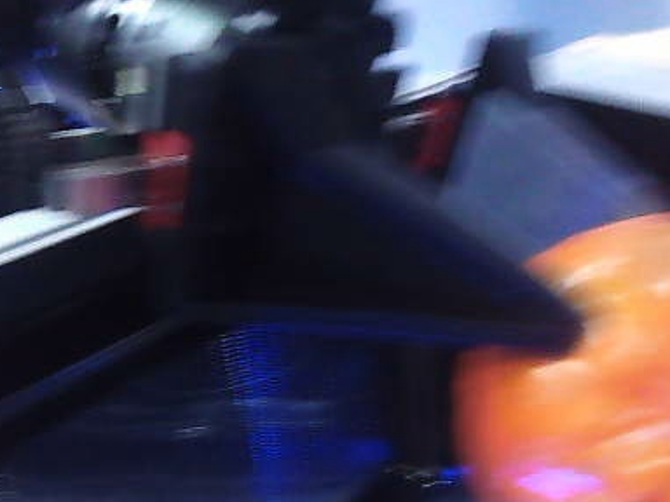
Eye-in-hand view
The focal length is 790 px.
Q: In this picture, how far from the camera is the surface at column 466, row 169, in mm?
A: 227 mm
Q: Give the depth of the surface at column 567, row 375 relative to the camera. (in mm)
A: 146 mm
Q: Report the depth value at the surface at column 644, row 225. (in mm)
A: 164 mm
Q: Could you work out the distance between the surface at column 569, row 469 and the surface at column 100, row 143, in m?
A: 0.108 m
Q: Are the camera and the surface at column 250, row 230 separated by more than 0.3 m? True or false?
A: false
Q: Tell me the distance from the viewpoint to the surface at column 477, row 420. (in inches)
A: 6.4 in
